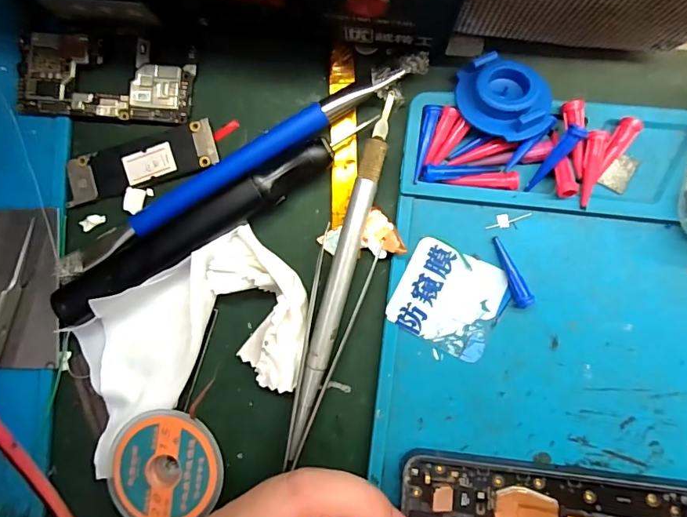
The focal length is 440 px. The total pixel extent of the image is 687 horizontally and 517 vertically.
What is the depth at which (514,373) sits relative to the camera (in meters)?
0.171

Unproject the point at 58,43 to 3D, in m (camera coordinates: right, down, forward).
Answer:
(-0.117, -0.088, 0.171)

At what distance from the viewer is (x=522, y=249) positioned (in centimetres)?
16.9

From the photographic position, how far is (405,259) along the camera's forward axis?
0.171m

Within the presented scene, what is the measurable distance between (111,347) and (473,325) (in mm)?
147

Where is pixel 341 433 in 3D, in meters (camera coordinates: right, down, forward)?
(-0.001, 0.069, 0.178)

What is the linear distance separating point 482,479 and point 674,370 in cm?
8.1

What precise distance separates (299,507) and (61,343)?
0.118m

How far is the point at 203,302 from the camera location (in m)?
0.171

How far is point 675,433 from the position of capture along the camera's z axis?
0.167 metres

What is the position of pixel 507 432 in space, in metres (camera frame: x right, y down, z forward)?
(0.062, 0.065, 0.172)

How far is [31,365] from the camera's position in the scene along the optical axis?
7.74 inches

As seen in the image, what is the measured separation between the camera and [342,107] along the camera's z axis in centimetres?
16.6

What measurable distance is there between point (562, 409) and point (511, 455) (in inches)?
1.02

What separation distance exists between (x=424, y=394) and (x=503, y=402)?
0.029 meters

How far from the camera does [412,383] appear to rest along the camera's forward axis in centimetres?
17.3

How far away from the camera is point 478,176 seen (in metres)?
0.167

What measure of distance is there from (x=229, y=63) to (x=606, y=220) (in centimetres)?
15.9
